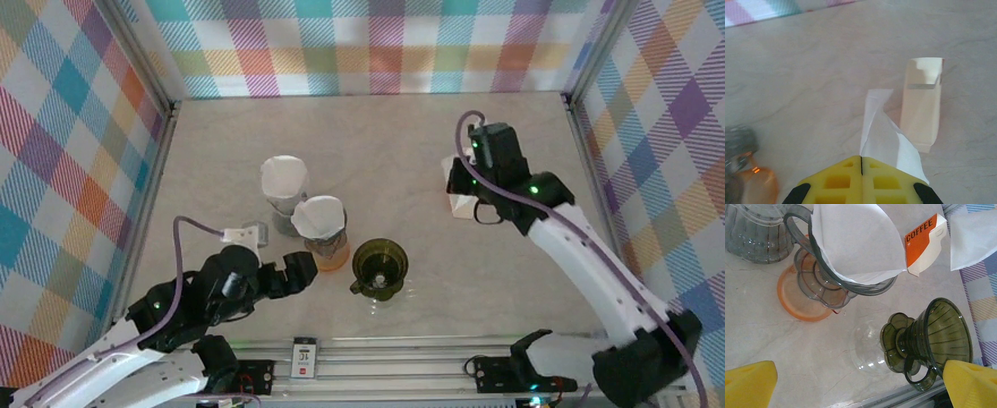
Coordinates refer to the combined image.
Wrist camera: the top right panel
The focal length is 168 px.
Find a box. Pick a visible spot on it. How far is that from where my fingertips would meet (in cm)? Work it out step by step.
Where the fingertips would meet: pixel (861, 165), depth ≈ 9.3 cm
Box: pixel (921, 110), depth ≈ 33.2 cm
Ahead = object depth − fingertip depth = 33.2 − 9.3 = 23.9 cm
Right of the fingertips ≈ 12.3 cm
Down from the fingertips ≈ -1.9 cm
Total distance = √(ahead² + right² + down²) = √(23.9² + 12.3² + (-1.9)²) = 26.9 cm
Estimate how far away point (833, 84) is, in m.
0.41
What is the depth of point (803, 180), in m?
0.07
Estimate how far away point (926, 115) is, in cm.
32.7
